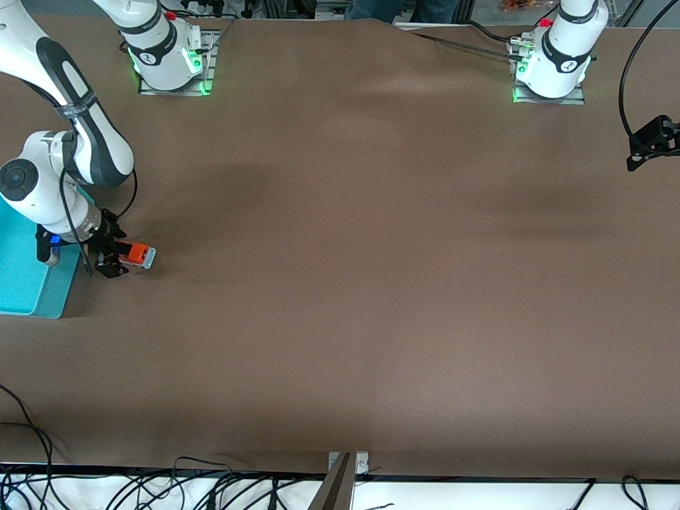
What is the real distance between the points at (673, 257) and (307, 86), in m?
1.014
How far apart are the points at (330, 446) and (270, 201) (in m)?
0.586
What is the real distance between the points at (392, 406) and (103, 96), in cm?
110.1
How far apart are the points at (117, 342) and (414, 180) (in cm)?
79.4
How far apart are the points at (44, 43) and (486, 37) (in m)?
1.079
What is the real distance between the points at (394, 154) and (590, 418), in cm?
75.8
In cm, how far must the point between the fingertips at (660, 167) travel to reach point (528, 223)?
45.7
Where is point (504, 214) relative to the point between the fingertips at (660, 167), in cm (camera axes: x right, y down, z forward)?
-7.8, 2.7, 46.3
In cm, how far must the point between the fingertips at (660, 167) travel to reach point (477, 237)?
47.7
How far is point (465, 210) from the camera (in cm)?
114.2
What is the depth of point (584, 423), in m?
0.984
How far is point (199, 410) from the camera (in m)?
0.992
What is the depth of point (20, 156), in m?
0.766
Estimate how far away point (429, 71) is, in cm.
124.7
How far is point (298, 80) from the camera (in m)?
1.254
